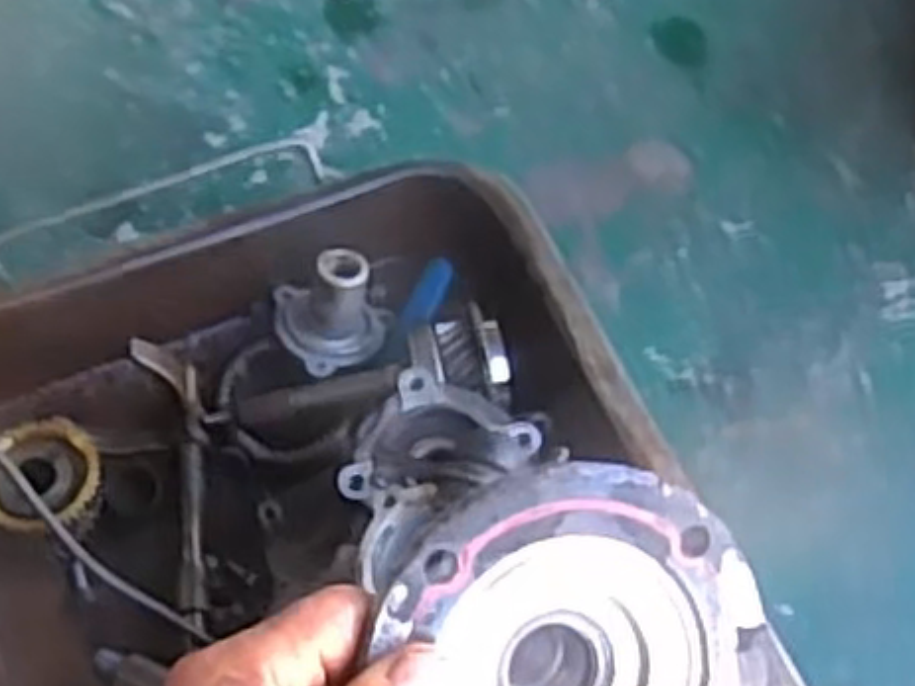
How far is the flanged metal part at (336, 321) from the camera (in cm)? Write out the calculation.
Opposite edges: (330, 247), (330, 377)
True size ~ 8.9 cm
Apparent size = 377 - 247 = 130 px
Focal length ~ 1360 px
Distance from the camera = focal length * true size / apparent size = 1360 * 8.9 / 130 = 93.1 cm
